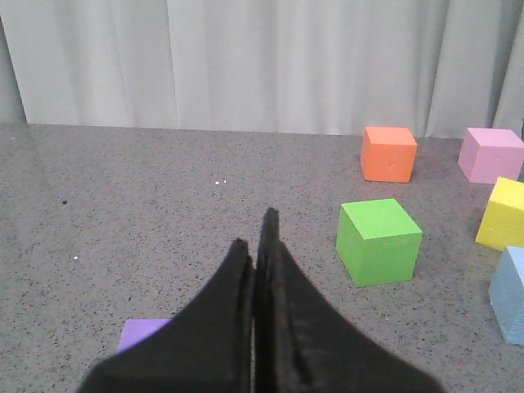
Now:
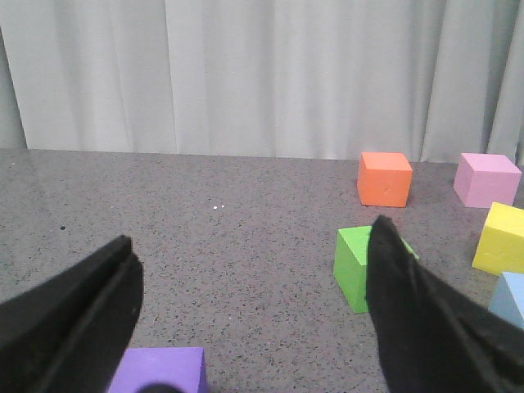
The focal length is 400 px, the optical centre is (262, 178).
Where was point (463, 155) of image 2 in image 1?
[468, 129]
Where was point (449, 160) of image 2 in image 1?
[454, 135]
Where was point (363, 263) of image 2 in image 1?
[367, 237]
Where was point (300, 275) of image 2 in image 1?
[303, 250]
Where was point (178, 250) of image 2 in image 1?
[180, 224]
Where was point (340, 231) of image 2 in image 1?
[343, 206]
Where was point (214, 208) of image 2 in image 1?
[216, 183]
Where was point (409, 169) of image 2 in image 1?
[414, 144]
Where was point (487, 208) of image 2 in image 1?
[492, 183]
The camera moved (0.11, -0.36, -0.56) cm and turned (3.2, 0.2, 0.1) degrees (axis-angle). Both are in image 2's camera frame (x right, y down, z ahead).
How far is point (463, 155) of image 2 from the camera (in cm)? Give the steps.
Match in image 1: (468, 129)
Lens distortion: small
Corrected for the turn = (468, 129) rotated by (-3.2, -0.2, -0.1) degrees = (465, 151)
Shift in y = 151 - 155 = -4 px, too small to triangulate
Depth by eye: about 60.4 cm
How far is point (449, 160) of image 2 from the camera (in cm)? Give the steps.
Match in image 1: (454, 135)
Lens distortion: small
Corrected for the turn = (454, 135) rotated by (-3.2, -0.2, -0.1) degrees = (451, 157)
Shift in y = 157 - 160 = -3 px, too small to triangulate
Depth by eye: about 71.7 cm
